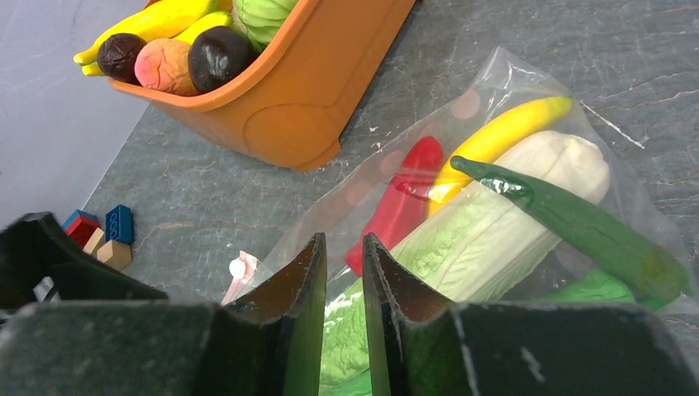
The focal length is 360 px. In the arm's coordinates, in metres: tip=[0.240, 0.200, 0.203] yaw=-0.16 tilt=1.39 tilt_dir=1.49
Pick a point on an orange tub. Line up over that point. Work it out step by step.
Orange tub: pixel (275, 115)
Going straight down, the gripper lands at: (439, 315)
Gap right in the picture ~ -0.108 m
Gap up in the picture ~ 0.168 m
Picture right, in the arm's axes = (cos(yaw), sin(yaw)) = (cos(-0.16), sin(-0.16)) = (0.987, -0.159)
Picture up, in the arm's axes = (-sin(yaw), cos(yaw)) = (0.159, 0.987)
Move = gap right * picture right + gap up * picture up = -0.108 * (0.987, -0.159) + 0.168 * (0.159, 0.987) = (-0.080, 0.183) m
New position = tip + move = (0.240, 0.200) + (-0.080, 0.183) = (0.160, 0.383) m
Length of the move = sqrt((-0.080)**2 + 0.183**2) = 0.200 m
Lined up already (within 0.02 m)? 0.200 >= 0.02, so no
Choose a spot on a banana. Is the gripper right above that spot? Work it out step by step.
Banana: pixel (535, 115)
Going straight down, the gripper lands at: (439, 315)
Gap right in the picture ~ 0.104 m
Gap up in the picture ~ 0.133 m
Picture right, in the arm's axes = (cos(yaw), sin(yaw)) = (cos(-0.16), sin(-0.16)) = (0.987, -0.159)
Picture up, in the arm's axes = (-sin(yaw), cos(yaw)) = (0.159, 0.987)
Move = gap right * picture right + gap up * picture up = 0.104 * (0.987, -0.159) + 0.133 * (0.159, 0.987) = (0.124, 0.115) m
New position = tip + move = (0.240, 0.200) + (0.124, 0.115) = (0.364, 0.315) m
Length of the move = sqrt(0.124**2 + 0.115**2) = 0.169 m
Lined up (within 0.02 m)? 0.169 >= 0.02, so no
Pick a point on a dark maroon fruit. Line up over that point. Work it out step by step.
Dark maroon fruit: pixel (119, 49)
Going straight down, the gripper lands at: (439, 315)
Gap right in the picture ~ -0.244 m
Gap up in the picture ~ 0.238 m
Picture right, in the arm's axes = (cos(yaw), sin(yaw)) = (cos(-0.16), sin(-0.16)) = (0.987, -0.159)
Picture up, in the arm's axes = (-sin(yaw), cos(yaw)) = (0.159, 0.987)
Move = gap right * picture right + gap up * picture up = -0.244 * (0.987, -0.159) + 0.238 * (0.159, 0.987) = (-0.203, 0.274) m
New position = tip + move = (0.240, 0.200) + (-0.203, 0.274) = (0.037, 0.474) m
Length of the move = sqrt((-0.203)**2 + 0.274**2) = 0.341 m
Lined up already (within 0.02 m)? 0.341 >= 0.02, so no
